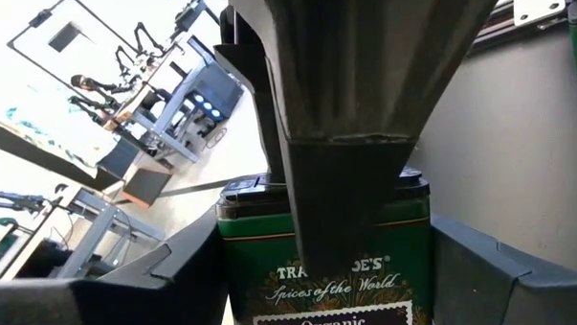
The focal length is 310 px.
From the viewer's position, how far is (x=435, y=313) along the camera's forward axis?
83 mm

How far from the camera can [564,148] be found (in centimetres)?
29.9

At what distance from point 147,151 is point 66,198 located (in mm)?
1245

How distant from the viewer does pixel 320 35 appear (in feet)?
0.178

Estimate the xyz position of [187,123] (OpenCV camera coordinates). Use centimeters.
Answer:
(-123.7, -47.7, 378.2)

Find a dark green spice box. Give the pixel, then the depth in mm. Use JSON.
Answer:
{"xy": [267, 267], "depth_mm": 81}

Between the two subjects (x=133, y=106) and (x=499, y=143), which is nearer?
(x=499, y=143)

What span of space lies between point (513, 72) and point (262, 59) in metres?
0.412

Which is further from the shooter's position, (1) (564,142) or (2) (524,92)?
(2) (524,92)

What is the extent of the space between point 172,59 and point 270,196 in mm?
3944

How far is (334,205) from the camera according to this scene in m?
0.068

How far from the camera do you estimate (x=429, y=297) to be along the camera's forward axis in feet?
0.272

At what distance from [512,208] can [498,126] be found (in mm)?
112

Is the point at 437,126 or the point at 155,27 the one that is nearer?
the point at 437,126

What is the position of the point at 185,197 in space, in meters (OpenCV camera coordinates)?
(-1.038, 0.356, 3.108)

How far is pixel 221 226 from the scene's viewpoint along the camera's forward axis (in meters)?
0.082

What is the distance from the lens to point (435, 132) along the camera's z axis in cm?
41.8

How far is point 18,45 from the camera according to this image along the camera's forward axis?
3078 millimetres
